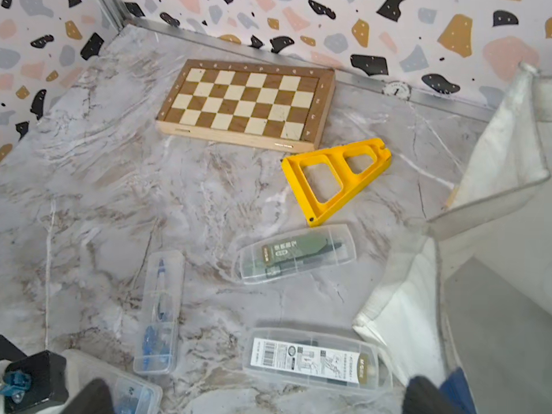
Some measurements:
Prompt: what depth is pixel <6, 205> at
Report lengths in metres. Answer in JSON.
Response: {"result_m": 0.568}

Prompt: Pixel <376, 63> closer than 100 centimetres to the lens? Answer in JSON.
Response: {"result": true}

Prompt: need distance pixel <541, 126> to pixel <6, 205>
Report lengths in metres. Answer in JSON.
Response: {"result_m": 0.658}

